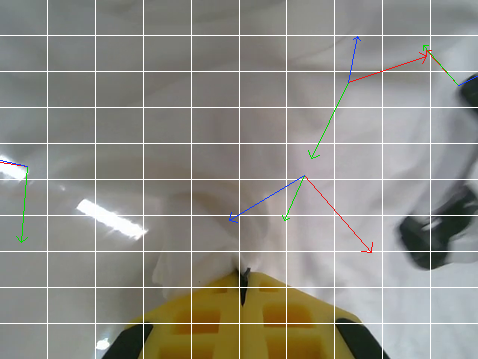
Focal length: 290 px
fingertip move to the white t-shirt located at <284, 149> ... 2 cm right / 2 cm up / 6 cm forward
